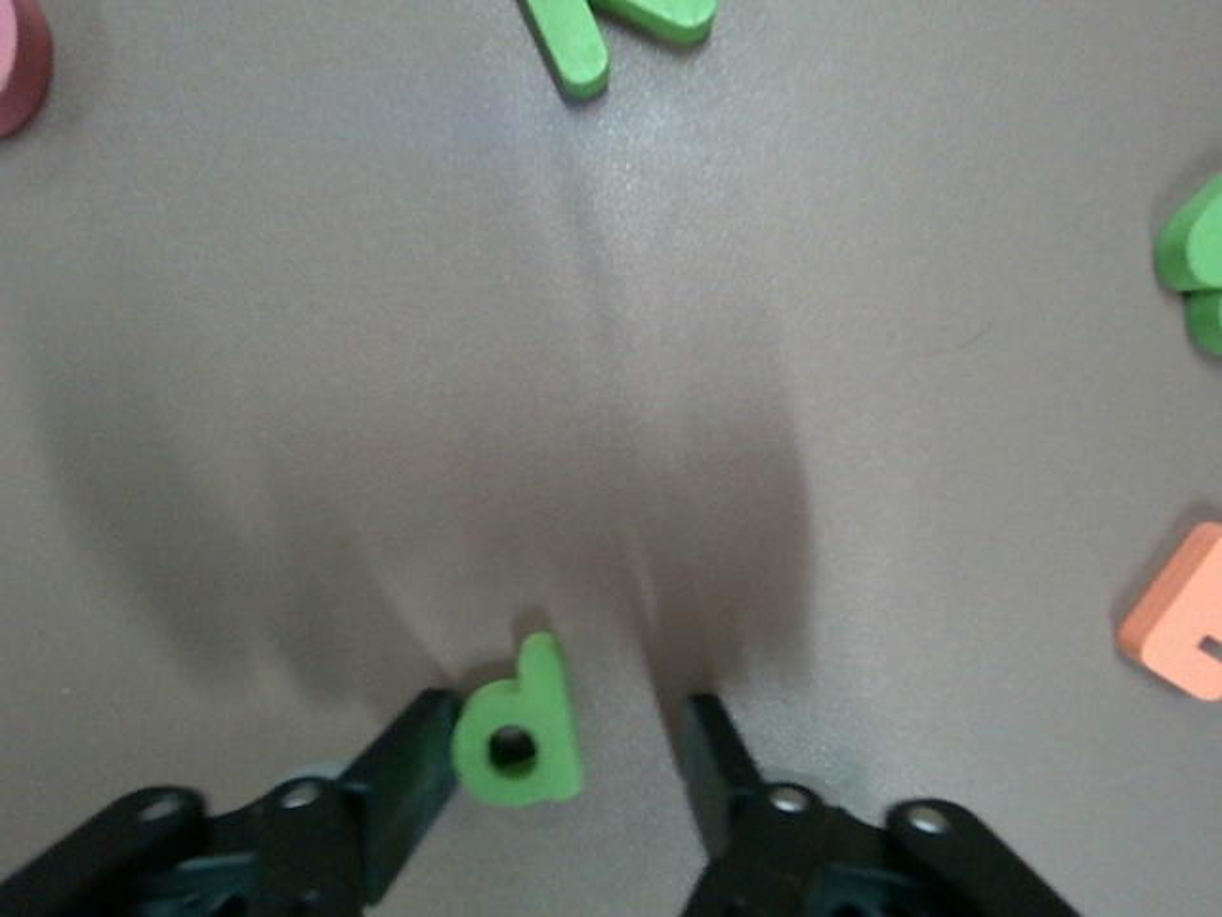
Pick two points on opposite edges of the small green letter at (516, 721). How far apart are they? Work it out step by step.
Real size ≈ 2.3 cm
Endpoints: (454, 732), (573, 713)
Size in pixels = sqrt((573 - 454)^2 + (732 - 713)^2) = 121 px
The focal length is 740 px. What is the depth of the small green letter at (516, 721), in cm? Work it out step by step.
Depth = focal length * real size / size in pixels = 740 * 2.3 / 121 = 14.1 cm
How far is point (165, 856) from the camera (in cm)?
9.9
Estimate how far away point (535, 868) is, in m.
0.157
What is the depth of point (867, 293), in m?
0.138
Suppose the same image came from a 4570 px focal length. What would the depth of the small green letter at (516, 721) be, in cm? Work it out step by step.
Depth = focal length * real size / size in pixels = 4570 * 2.3 / 121 = 86.9 cm
